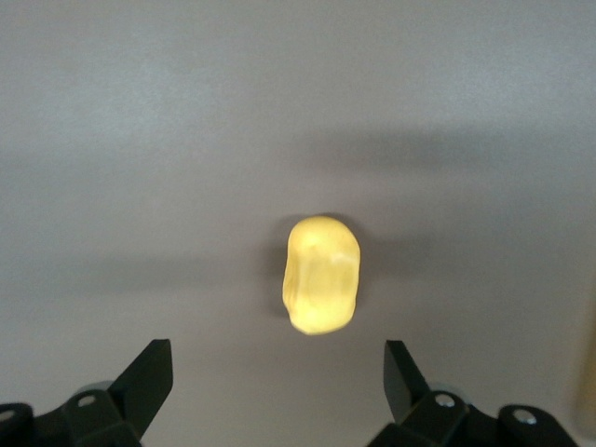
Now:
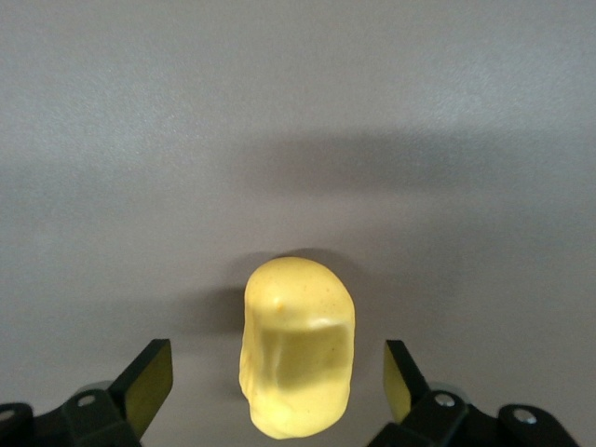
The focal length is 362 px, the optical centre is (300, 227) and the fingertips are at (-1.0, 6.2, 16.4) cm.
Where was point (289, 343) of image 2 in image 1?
[317, 269]
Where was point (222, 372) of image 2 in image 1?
[268, 297]
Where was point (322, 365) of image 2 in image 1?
[338, 283]
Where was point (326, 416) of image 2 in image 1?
[340, 318]
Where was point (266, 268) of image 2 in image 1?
[304, 222]
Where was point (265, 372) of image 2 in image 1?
[302, 287]
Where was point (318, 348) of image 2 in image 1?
[336, 272]
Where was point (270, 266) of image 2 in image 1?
[306, 221]
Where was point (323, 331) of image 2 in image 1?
[339, 263]
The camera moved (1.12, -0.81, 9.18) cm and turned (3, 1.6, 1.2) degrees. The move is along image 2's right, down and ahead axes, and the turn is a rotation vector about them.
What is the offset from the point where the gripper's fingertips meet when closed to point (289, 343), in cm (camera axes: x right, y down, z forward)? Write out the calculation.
Match in image 1: (317, 269)
Lens distortion: small
Without the rotation = (317, 269) rotated by (-3, -1.6, -1.2) degrees = (308, 288)
Shift in y = 288 - 343 = -55 px
Pixels from centre = 288 - 227 = 61 px
Depth = (focal length × move down - pixels from centre × move ahead) / shift = (362 × (-0.81) - 61 × 9.18) / (-55) = (-293.22 - 559.98) / (-55) = -853.2 / (-55) = 15.5 cm
Right of the camera = (x - centre x) × depth / focal length = (289 - 300) × 15.5 / 362 = -0.5 cm
Down from the camera = (y - centre y) × depth / focal length = (343 - 227) × 15.5 / 362 = 5.0 cm
From the fingertips = (right, down, depth) - fingertips = (-0.5, 5.0, 15.5) - (-1.0, 6.2, 16.4) = (0.5, -1.2, -0.9) cm
Between the fingers? maybe
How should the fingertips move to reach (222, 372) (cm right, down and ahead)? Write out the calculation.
Match in image 1: (268, 297)
Lens distortion: small
Without the rotation = (268, 297) rotated by (-3, -1.6, -1.2) degrees = (259, 318)
Shift in y = 318 - 372 = -54 px
Pixels from centre = 318 - 227 = 91 px
Depth = (focal length × move down - pixels from centre × move ahead) / shift = (362 × (-0.81) - 91 × 9.18) / (-54) = (-293.22 - 835.38) / (-54) = -1128.6 / (-54) = 20.9 cm
Right of the camera ≈ -4.6 cm
Down from the camera ≈ 8.5 cm
From the fingertips = (right, down, depth) - fingertips = (-4.6, 8.5, 20.9) - (-1.0, 6.2, 16.4) = (-3.6, 2.3, 4.5) cm
Between the fingers? no
